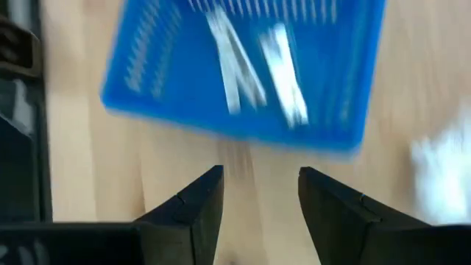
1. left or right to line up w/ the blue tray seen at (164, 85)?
Left for the blue tray seen at (164, 85).
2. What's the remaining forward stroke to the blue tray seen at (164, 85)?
Close to 0.102 meters.
